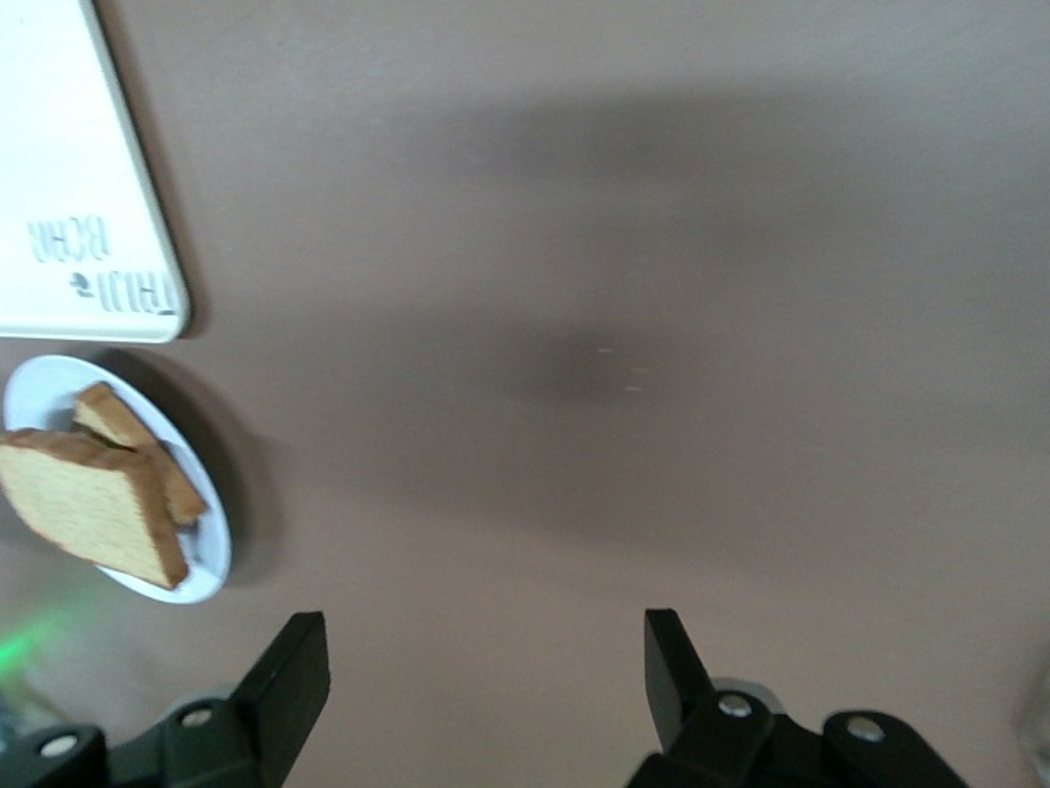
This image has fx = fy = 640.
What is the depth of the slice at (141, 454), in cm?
42.2
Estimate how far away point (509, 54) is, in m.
0.280
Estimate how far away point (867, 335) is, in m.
0.274
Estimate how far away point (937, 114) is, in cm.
23.3
